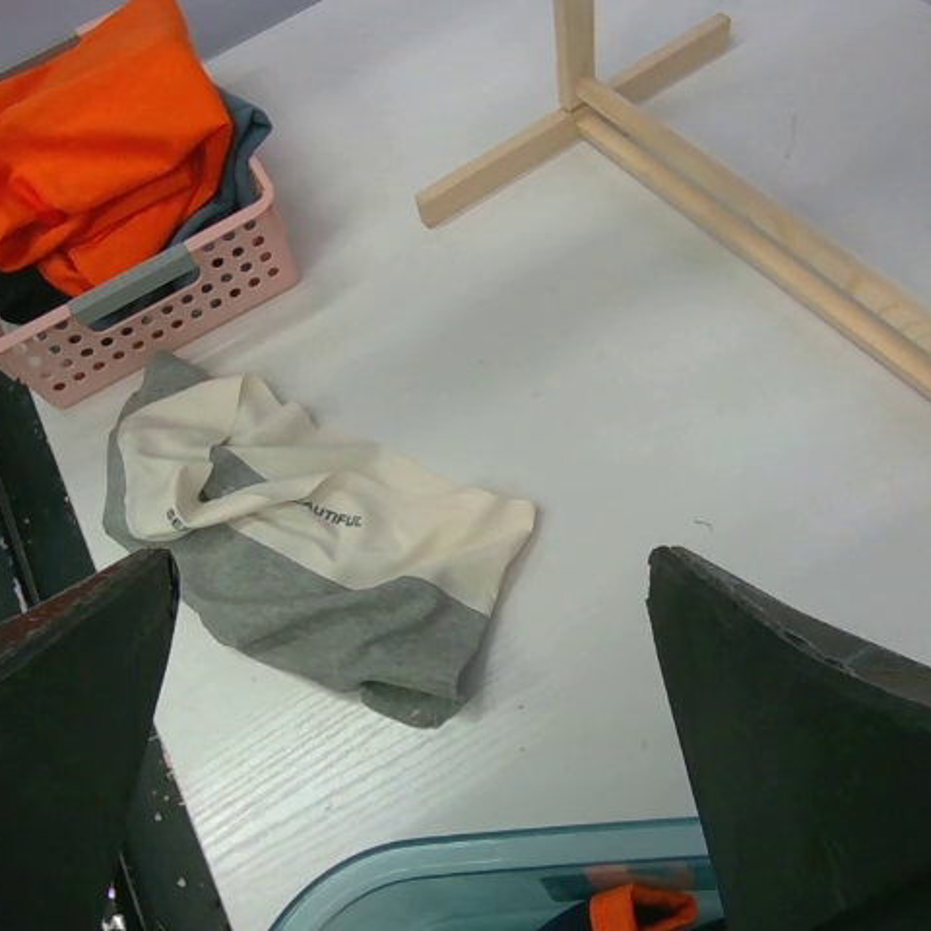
teleop check: sideways distance from claw to the teal bin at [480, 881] in millimeters? No need to be exact. Just the number. Count right as positive. 26
Camera distance of the teal bin in millimeters? No need to be exact. Just the number. 319
